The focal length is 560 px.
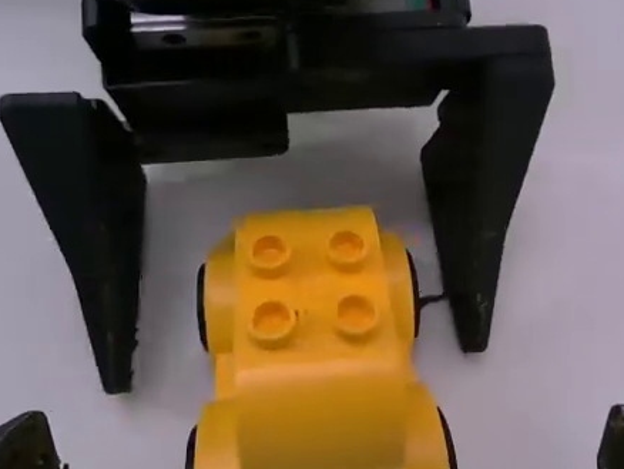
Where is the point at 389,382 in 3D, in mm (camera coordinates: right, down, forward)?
(14, 27, 100)

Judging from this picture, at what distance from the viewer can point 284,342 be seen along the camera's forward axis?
104 millimetres

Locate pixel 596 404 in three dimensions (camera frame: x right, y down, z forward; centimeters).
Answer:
(8.0, 4.8, 15.4)

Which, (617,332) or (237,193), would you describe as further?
(237,193)

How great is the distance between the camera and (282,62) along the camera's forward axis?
146 millimetres

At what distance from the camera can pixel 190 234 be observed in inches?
7.80

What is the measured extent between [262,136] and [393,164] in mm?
58

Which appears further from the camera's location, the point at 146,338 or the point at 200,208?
the point at 200,208

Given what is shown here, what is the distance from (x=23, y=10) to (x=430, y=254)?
0.815 ft

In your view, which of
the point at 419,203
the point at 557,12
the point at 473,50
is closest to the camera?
the point at 473,50

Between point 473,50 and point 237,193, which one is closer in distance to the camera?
point 473,50

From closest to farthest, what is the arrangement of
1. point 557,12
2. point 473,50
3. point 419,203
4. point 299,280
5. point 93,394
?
point 299,280, point 473,50, point 93,394, point 419,203, point 557,12

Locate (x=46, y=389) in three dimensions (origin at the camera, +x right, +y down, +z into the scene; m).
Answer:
(-0.079, 0.046, 0.167)

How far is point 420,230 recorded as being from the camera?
194 mm

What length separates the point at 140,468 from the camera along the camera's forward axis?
0.15 meters

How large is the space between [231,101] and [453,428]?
0.11 metres

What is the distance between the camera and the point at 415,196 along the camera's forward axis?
20.3 cm

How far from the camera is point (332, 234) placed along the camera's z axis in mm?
120

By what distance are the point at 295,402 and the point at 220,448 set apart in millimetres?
21

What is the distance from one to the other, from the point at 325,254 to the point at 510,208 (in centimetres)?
6.1

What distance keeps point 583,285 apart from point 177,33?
14.4cm

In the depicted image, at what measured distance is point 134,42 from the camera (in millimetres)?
149

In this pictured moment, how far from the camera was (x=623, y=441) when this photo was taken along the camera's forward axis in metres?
0.09
